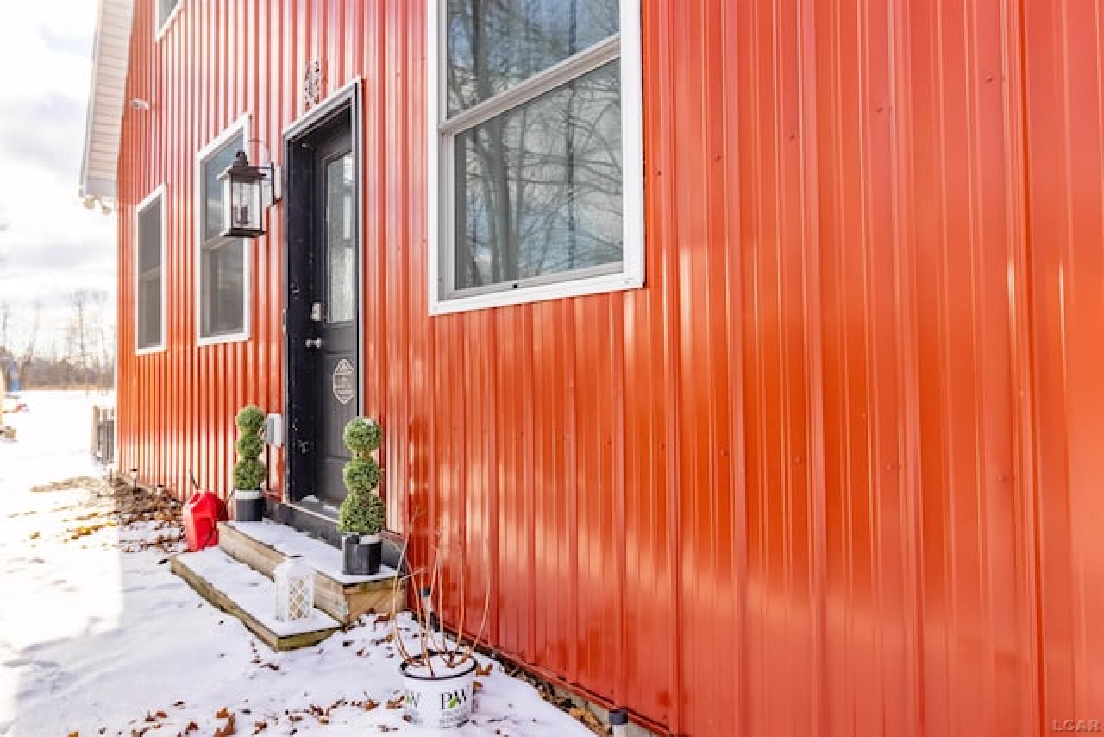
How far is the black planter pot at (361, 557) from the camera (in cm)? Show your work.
Opposite edges: (362, 535), (362, 575)
Real size ≈ 17.6 cm
Apparent size = 575 - 535 = 40 px
Focal length ≈ 730 px
Distance = focal length × real size / apparent size = 730 × 17.6 / 40 = 321.2 cm
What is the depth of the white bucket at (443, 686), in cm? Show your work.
Opposite edges: (400, 672), (476, 672)
Real size ≈ 23.2 cm
Apparent size = 476 - 400 = 76 px
Distance = focal length × real size / apparent size = 730 × 23.2 / 76 = 222.8 cm
